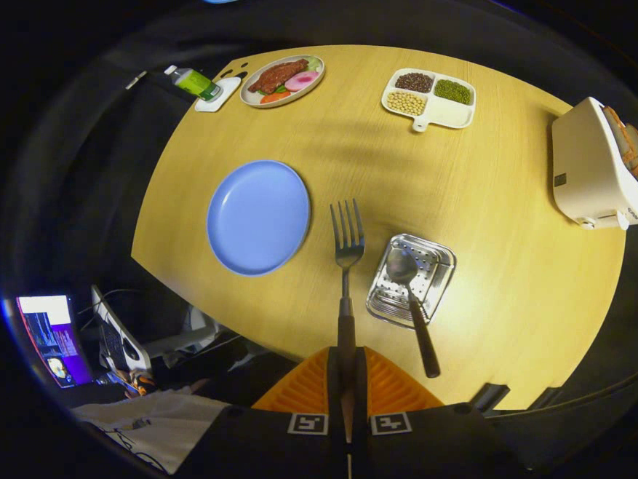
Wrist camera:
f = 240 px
is the spot at (416, 101) more distant from the lens than the spot at (508, 282)
yes
I'd like the distance from the camera to the spot at (295, 185). I need it in meters. Reply in plain English.
Along the camera's viewing axis, the spot at (295, 185) is 0.377 meters out.
distance from camera to the spot at (289, 162)? I need it in meters. Reply in plain English.
From where the picture was taken, the spot at (289, 162) is about 0.396 meters away.
Depth to the spot at (366, 226), please. I need it in meters. Reply in plain English.
The depth of the spot at (366, 226) is 0.346 meters.
Tell me how far into the scene the spot at (359, 207) sits, measured from the camera. I need it in meters. Reply in plain English.
The depth of the spot at (359, 207) is 0.351 meters.
Camera distance of the spot at (347, 92)? I need it in meters. Reply in plain English.
The distance between the camera and the spot at (347, 92) comes out to 0.369 meters.
